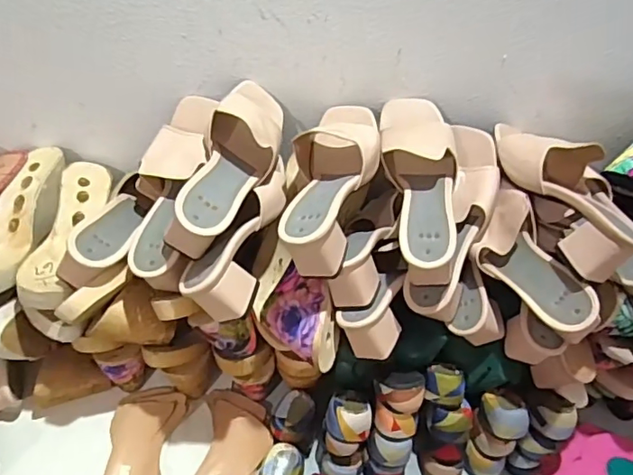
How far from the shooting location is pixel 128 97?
66.2cm

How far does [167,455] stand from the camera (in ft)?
2.19

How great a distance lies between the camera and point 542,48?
2.049 ft

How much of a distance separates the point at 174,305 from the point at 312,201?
0.18 meters

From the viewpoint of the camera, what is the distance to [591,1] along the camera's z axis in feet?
1.95

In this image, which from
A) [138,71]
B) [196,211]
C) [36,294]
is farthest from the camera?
[138,71]

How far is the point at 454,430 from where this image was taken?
62.9 cm

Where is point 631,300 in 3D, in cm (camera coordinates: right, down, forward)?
(36.4, 7.2, 62.3)

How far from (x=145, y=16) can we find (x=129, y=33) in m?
0.03

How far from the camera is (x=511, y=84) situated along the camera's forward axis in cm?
65.4

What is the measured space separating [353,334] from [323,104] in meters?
0.28

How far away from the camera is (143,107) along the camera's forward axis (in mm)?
673

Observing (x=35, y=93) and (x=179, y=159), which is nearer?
(x=179, y=159)

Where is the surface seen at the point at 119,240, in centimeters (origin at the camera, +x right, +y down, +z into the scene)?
(-21.1, 0.3, 57.7)

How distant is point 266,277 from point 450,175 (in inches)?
9.85

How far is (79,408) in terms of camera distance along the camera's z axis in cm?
69.5

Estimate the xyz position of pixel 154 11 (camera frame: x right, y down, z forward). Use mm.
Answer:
(-178, -248, 593)

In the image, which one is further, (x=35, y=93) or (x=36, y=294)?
(x=35, y=93)

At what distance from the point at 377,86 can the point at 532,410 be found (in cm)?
43.5

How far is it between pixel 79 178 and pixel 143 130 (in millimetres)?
105

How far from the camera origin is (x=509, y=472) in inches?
27.50

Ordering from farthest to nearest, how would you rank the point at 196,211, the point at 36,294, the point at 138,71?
the point at 138,71 → the point at 36,294 → the point at 196,211
